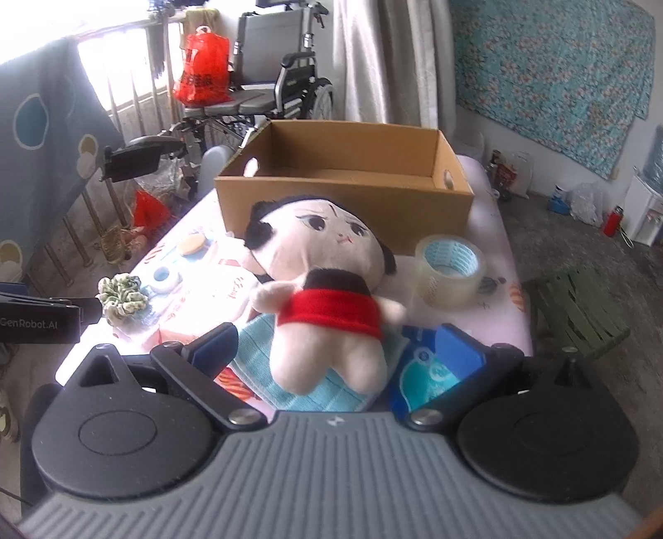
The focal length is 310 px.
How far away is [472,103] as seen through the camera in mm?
1455

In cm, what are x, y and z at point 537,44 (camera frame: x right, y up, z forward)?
(107.7, 111.6, 110.8)

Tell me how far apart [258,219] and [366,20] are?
874 mm

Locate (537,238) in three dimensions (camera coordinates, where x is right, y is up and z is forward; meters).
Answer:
(1.020, 0.073, 1.340)

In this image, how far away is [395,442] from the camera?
4.8 centimetres

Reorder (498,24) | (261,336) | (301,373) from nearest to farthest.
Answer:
(301,373)
(261,336)
(498,24)

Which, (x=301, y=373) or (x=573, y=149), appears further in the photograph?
(x=573, y=149)

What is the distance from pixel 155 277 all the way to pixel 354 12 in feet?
3.216

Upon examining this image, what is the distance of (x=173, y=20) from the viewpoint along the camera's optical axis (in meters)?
1.216

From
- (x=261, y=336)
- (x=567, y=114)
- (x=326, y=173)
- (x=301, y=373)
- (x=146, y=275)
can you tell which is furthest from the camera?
(x=567, y=114)

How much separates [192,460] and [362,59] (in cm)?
112.4

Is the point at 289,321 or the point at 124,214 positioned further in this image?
the point at 124,214

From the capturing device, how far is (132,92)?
119.2cm

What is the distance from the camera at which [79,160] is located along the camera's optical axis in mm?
973

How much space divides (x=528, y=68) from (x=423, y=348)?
1.705 meters

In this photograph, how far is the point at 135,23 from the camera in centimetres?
100.0

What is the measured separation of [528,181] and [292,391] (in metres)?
1.894

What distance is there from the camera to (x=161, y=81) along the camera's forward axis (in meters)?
1.356

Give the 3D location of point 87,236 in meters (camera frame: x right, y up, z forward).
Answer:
(-1.284, 0.080, 1.217)

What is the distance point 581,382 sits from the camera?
0.202 ft

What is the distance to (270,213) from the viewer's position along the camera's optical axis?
332 millimetres

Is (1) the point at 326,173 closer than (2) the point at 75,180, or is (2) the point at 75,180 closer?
(1) the point at 326,173

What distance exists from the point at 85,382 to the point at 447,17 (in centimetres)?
119.8
